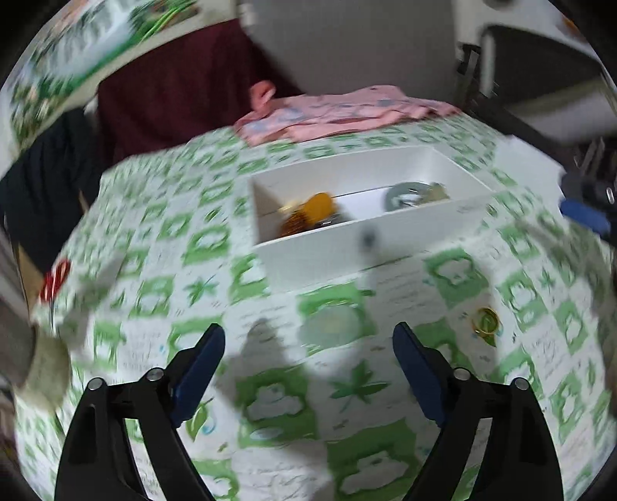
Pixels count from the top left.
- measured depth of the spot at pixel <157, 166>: 39.1 cm
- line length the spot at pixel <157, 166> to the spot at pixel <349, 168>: 41.4 cm
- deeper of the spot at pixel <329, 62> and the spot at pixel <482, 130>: the spot at pixel <329, 62>
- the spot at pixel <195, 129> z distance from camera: 45.6 cm
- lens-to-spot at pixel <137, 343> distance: 13.6 cm
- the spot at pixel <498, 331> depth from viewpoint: 11.5 cm
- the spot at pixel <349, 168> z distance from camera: 20.6 cm
